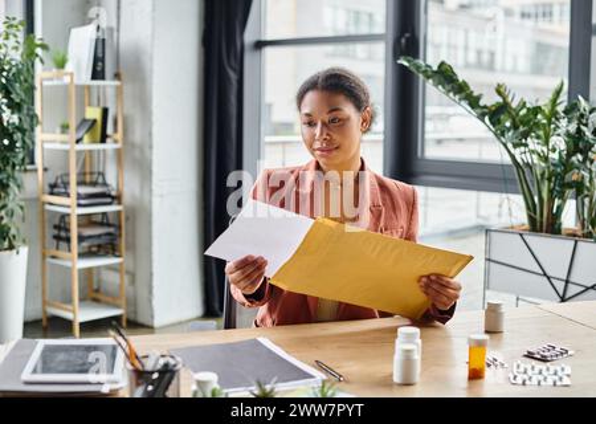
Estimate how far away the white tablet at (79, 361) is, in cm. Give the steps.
Opposite edges: (27, 361), (125, 361)
True size across the line of sight ≈ 19.3 cm
Apparent size = 125 − 27 = 98 px
Focal length ≈ 830 px
Distance from the camera = focal length × true size ÷ apparent size = 830 × 19.3 ÷ 98 = 163.5 cm
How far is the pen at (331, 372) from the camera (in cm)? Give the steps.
Opposite edges: (314, 360), (343, 380)
True size across the line of sight ≈ 7.3 cm
Apparent size = √((343 − 314)² + (380 − 360)²) = 35 px
Distance from the camera = focal length × true size ÷ apparent size = 830 × 7.3 ÷ 35 = 173.1 cm
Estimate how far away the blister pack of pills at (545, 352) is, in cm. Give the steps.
Opposite edges: (522, 355), (573, 351)
True size across the line of sight ≈ 11.4 cm
Apparent size = √((573 − 522)² + (355 − 351)²) = 51 px
Distance from the camera = focal length × true size ÷ apparent size = 830 × 11.4 ÷ 51 = 185.5 cm
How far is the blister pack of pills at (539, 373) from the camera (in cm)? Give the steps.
Opposite edges: (508, 372), (571, 378)
True size across the line of sight ≈ 12.8 cm
Apparent size = √((571 − 508)² + (378 − 372)²) = 63 px
Distance from the camera = focal length × true size ÷ apparent size = 830 × 12.8 ÷ 63 = 168.6 cm
